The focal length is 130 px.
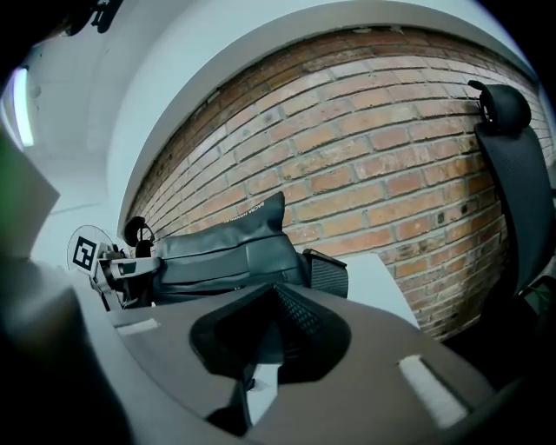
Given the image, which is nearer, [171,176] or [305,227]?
[305,227]

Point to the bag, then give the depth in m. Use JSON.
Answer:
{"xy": [227, 256], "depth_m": 0.153}

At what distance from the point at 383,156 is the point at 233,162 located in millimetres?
435

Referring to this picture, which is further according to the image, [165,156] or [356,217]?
[165,156]

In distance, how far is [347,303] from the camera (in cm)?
7.2

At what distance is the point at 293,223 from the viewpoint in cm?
37.2

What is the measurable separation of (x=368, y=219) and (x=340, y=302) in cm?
29.8

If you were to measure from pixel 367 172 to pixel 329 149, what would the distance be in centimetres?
11.2

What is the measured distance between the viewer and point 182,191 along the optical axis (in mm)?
526

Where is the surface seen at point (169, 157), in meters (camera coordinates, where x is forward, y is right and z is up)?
(0.526, -0.563, 0.321)

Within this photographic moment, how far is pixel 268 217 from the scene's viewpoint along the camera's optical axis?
0.515 ft

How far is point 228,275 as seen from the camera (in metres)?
0.141

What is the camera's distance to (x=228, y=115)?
0.371 meters

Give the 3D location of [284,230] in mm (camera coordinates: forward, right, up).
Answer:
(386, 18, -33)

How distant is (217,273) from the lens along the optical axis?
0.484 ft

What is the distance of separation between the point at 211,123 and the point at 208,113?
0.056m

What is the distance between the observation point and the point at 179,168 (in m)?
0.509

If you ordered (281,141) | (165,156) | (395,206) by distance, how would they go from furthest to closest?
(165,156), (281,141), (395,206)
